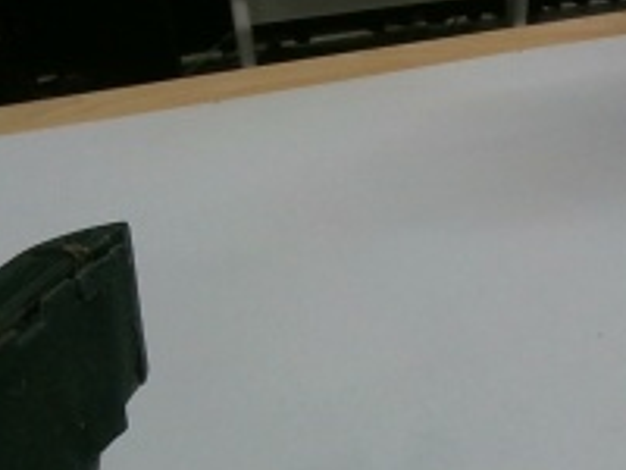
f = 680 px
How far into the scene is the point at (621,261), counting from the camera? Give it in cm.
Roughly 25.0 cm.

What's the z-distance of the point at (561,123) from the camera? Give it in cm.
Close to 35.0 cm.

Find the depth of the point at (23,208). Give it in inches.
Estimated at 12.9 in.

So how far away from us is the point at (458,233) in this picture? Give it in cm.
Its depth is about 27.7 cm.

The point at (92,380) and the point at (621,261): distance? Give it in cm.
Around 22.2 cm, point to point.

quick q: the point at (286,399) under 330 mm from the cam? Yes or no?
yes

